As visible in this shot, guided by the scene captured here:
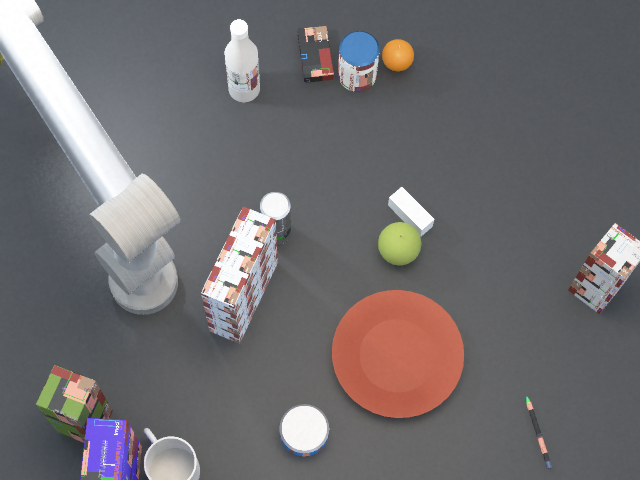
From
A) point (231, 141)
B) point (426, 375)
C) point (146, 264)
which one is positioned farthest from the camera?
point (231, 141)

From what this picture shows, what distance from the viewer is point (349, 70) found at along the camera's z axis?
2423mm

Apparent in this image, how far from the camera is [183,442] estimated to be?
218.2cm

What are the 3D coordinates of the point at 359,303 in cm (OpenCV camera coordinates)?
(7.0, 11.3, 232.8)

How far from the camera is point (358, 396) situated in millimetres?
2272

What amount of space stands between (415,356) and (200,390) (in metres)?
0.382

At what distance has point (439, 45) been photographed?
2536mm

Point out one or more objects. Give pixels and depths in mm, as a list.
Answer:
- can (278, 212): 2265 mm
- bottle (242, 64): 2352 mm

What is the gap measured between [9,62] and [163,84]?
44.2 cm

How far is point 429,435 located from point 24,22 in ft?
3.183

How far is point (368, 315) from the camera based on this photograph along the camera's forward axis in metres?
2.331

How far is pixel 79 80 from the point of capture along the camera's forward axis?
98.37 inches

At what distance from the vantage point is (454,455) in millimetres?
2256

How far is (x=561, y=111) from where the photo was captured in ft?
8.170

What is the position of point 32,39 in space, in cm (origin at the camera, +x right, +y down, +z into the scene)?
(-46.0, -32.1, 210.0)

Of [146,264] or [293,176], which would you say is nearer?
[146,264]

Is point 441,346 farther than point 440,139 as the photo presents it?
No

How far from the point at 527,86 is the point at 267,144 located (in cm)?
51.0
